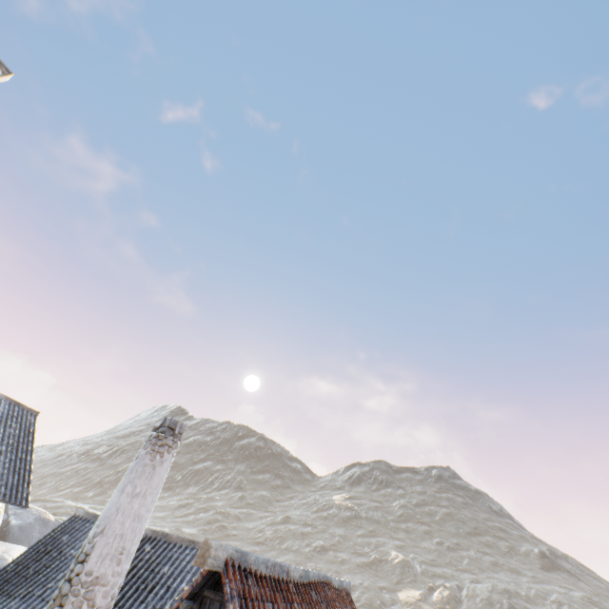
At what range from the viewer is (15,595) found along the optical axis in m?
7.21

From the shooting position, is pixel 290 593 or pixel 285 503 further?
pixel 285 503

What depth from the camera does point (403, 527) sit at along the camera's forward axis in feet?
227

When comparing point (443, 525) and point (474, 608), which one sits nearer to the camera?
point (474, 608)

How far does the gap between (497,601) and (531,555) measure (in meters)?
35.2

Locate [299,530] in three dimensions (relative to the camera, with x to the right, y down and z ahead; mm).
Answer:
(-1022, 44114, 59438)

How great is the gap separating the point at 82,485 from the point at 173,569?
99421 mm

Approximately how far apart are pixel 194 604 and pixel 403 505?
306 feet

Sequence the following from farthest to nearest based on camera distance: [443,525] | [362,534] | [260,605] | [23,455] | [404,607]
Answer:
[443,525] → [362,534] → [404,607] → [23,455] → [260,605]

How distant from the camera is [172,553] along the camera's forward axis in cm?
777

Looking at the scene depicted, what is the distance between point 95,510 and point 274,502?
4112cm

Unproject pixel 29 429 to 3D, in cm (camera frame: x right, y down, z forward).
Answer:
(-1114, 506, 1231)

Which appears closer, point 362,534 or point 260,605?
point 260,605

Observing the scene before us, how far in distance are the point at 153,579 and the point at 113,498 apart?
2.83 m

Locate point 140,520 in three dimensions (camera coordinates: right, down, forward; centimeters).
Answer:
(-323, 424, 600)

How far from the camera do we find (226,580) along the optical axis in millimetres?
4520

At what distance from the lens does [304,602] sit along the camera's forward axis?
642 centimetres

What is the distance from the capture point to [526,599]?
4469 centimetres

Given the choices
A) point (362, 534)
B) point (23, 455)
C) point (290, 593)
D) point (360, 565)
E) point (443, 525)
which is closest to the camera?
point (290, 593)

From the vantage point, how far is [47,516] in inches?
1126

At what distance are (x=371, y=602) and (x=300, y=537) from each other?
2098 cm

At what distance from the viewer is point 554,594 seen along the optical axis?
157ft

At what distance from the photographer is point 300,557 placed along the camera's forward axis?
162 ft
